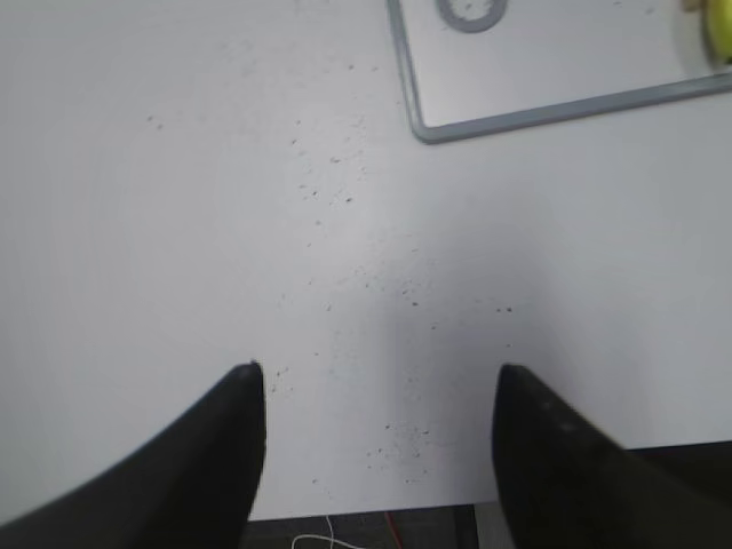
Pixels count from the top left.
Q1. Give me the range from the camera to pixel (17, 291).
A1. Roughly 35.4 centimetres.

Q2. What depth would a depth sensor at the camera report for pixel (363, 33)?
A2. About 33.0 centimetres.

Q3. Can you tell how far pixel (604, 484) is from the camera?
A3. About 7.7 centimetres from the camera.

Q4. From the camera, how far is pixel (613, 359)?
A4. Close to 32.5 centimetres.

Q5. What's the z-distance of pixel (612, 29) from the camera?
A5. 31.2 centimetres from the camera.

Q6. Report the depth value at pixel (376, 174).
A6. Close to 33.3 centimetres.

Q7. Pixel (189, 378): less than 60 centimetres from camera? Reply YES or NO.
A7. YES.

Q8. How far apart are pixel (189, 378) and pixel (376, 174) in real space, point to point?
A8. About 16.9 centimetres.

